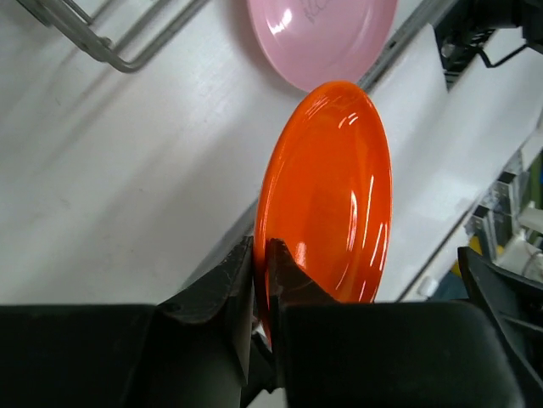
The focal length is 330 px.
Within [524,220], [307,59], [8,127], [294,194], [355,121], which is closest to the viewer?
[294,194]

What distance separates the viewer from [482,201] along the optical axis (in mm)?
796

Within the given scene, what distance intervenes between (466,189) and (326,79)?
516 millimetres

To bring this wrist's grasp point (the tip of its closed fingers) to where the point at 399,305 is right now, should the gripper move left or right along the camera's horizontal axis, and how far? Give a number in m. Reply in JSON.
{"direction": "right", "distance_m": 0.019}

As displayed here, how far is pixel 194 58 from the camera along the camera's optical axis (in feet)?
0.982

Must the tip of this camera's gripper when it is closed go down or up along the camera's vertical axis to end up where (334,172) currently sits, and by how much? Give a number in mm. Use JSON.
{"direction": "up", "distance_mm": 38}

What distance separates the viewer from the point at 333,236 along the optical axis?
20.6cm

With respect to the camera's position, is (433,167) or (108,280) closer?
(108,280)

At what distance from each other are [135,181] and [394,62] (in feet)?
1.194

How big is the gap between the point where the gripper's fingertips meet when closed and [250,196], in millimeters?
251

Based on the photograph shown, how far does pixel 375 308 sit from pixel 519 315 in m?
0.185

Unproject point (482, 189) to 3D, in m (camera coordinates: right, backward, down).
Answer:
(0.489, -0.772, -0.044)

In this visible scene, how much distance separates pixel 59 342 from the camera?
0.104ft

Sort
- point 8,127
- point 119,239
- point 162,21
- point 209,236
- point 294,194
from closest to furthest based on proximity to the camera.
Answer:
point 294,194
point 8,127
point 162,21
point 119,239
point 209,236

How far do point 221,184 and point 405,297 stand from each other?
60.6 cm

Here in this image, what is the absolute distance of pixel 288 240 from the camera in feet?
0.565

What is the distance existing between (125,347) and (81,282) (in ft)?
1.124

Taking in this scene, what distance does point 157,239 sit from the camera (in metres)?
0.350

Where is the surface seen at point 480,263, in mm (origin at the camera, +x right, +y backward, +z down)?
(100, -159, 26)

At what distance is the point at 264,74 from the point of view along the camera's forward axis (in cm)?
34.5

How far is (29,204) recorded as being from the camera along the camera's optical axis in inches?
10.63

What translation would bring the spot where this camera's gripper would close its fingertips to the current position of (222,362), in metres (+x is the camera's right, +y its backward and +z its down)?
(-0.003, 0.089, 0.012)

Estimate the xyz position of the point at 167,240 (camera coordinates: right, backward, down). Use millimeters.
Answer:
(-115, -358, 35)

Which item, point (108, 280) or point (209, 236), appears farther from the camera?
point (209, 236)

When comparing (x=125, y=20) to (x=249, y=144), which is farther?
(x=249, y=144)

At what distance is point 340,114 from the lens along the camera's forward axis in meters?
0.192

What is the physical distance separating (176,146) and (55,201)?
0.375 ft
